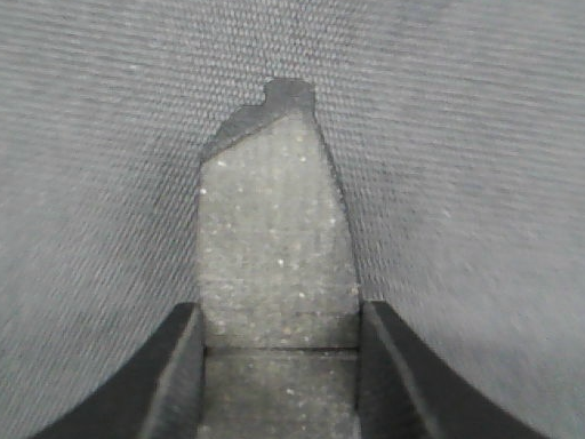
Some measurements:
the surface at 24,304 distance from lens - 0.162 m.
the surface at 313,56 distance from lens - 0.163 m.
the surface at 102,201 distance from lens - 0.162 m.
